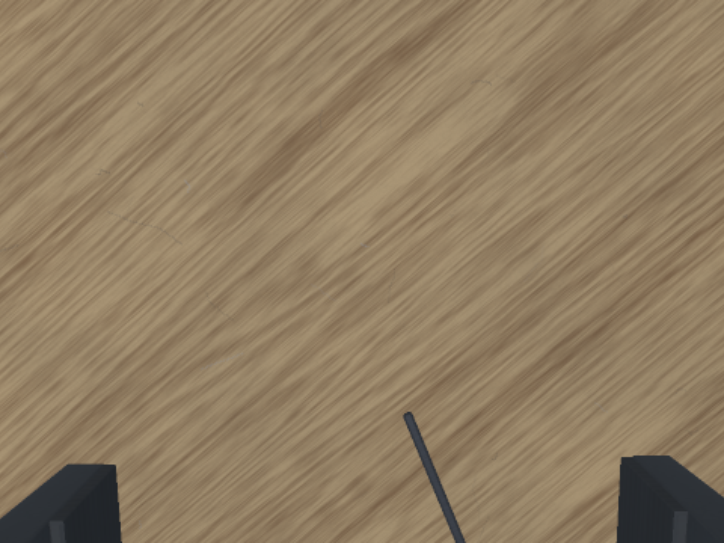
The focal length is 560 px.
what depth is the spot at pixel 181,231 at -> 16.7 cm
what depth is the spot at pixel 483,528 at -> 18.1 cm
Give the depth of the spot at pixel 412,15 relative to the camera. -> 16.1 cm
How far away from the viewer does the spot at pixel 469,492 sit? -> 17.9 cm
